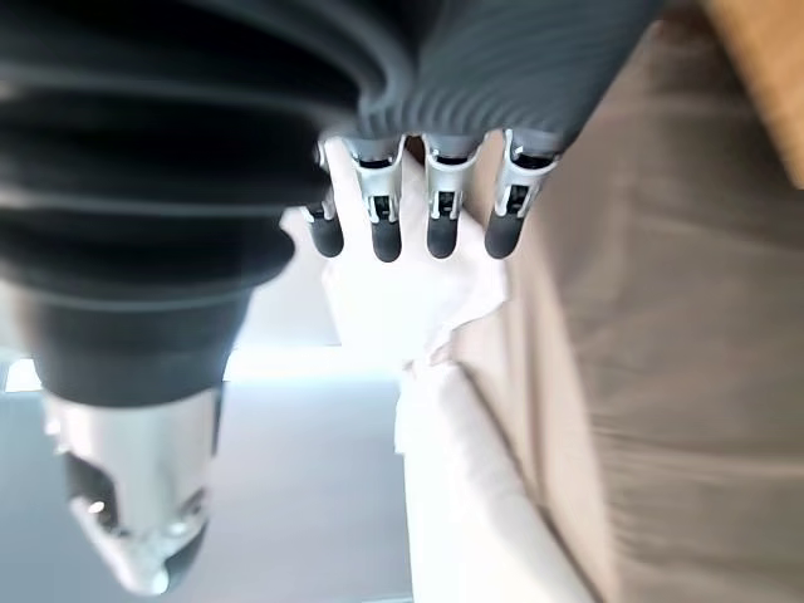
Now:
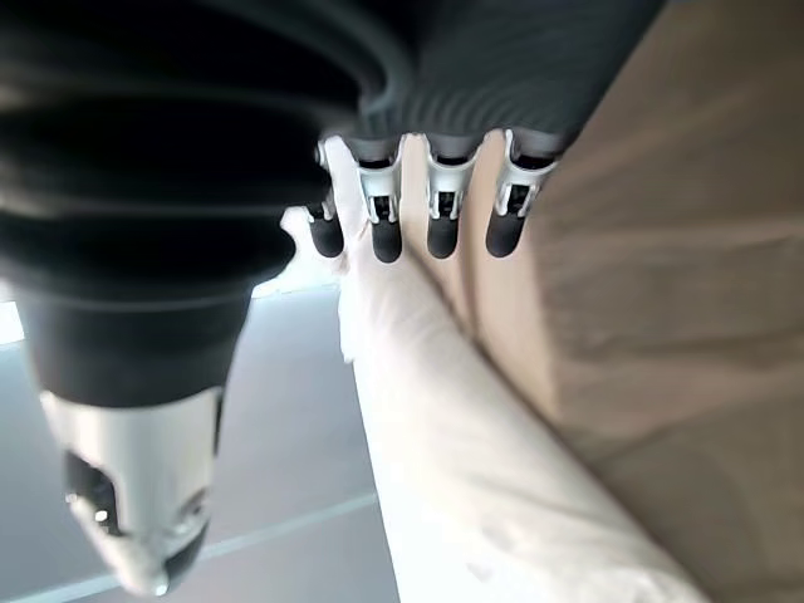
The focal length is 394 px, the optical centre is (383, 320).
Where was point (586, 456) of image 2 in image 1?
out of view
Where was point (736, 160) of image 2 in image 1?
[772, 381]
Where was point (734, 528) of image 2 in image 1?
out of view
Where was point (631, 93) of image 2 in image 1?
[675, 316]
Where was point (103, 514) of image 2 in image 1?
on the gripper
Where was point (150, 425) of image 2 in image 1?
on the gripper
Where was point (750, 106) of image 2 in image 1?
[785, 335]
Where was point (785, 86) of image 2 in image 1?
out of view
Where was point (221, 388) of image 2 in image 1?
on the gripper
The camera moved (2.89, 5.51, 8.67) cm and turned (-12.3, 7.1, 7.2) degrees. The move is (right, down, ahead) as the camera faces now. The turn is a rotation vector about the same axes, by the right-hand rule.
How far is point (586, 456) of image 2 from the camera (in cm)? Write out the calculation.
Same point in image 1: out of view, so can't triangulate
Depth by eye ≈ 28.7 cm
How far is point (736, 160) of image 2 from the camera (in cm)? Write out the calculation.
Same point in image 1: (772, 381)
Lens distortion: small
Corrected for the turn = (772, 381) rotated by (12.3, -7.1, -7.2) degrees = (686, 253)
Shift in y = 253 − 160 = 93 px
Pixels from centre = 253 − 320 = -67 px
Depth = (focal length × move down − pixels from centre × move ahead) / shift = (394 × 5.51 − (-67) × 8.67) / 93 = (2170.94 − (-580.89)) / 93 = 2751.83 / 93 = 29.6 cm
